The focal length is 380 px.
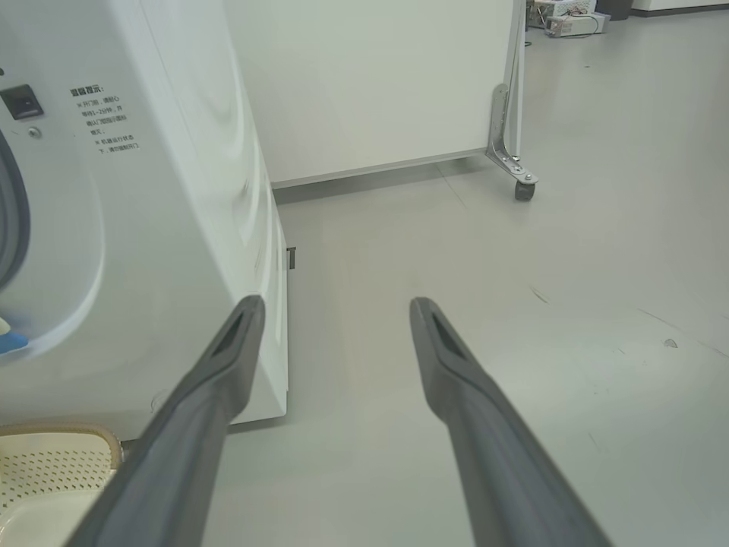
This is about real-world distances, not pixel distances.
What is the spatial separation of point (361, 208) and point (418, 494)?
709mm

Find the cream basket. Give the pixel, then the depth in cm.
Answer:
(65, 433), 39.2 cm

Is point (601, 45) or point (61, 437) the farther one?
point (601, 45)

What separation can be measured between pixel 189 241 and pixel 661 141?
4.589 ft

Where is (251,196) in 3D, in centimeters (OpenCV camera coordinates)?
(-16.5, -11.2, 52.7)

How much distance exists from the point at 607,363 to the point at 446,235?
41.1 centimetres

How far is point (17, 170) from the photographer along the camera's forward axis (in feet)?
0.842

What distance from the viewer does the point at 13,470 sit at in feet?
1.375

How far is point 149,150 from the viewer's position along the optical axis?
25.3 cm

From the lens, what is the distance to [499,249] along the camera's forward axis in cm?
83.8

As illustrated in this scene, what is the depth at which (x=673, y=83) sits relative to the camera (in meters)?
1.550

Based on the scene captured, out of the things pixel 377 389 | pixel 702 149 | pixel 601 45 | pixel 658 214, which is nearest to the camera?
pixel 377 389

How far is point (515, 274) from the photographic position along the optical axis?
2.548ft

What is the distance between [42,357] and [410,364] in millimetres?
497

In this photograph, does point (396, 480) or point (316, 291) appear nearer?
point (396, 480)

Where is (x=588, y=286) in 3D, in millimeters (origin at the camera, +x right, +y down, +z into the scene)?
(413, 24, 737)

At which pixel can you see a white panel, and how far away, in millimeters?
(368, 76), 875 millimeters

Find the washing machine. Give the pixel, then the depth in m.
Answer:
[156,191], 0.274 m

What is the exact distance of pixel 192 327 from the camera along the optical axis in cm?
37.4

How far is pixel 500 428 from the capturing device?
70mm
